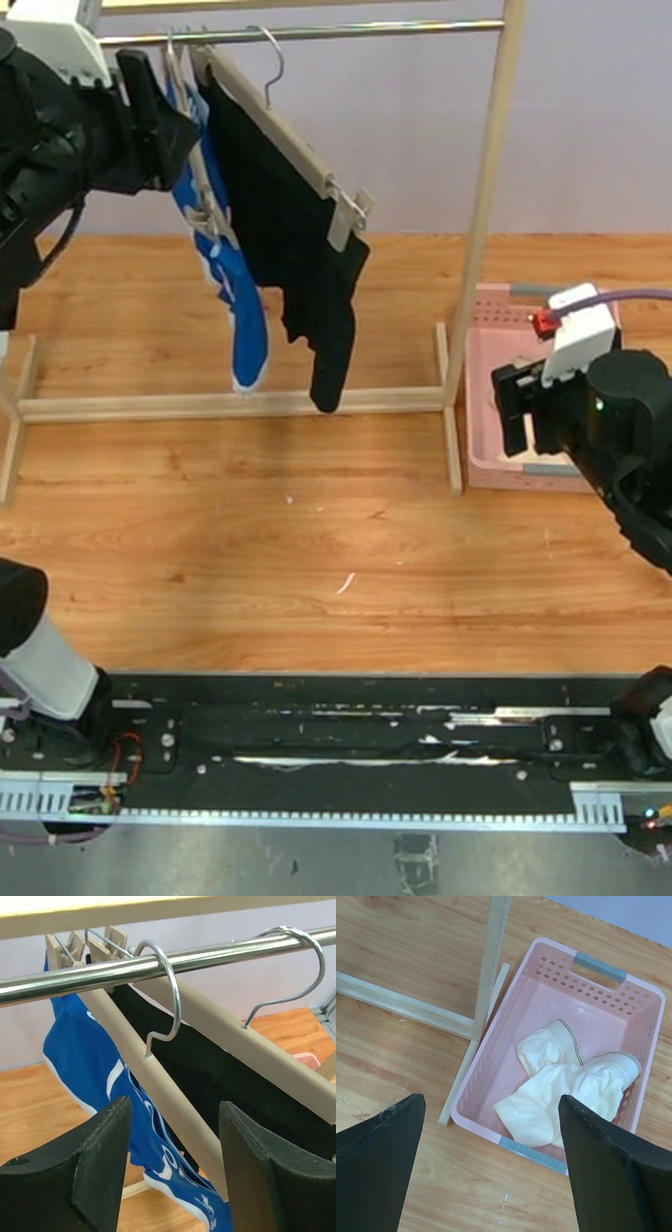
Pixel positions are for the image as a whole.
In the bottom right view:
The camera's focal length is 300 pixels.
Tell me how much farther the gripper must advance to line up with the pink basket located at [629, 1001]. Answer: Roughly 29.2 cm
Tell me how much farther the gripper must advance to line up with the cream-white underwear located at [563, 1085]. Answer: Roughly 15.1 cm
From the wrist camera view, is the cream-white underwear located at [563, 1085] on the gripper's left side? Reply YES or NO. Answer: NO
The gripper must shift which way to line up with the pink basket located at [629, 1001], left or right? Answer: Right
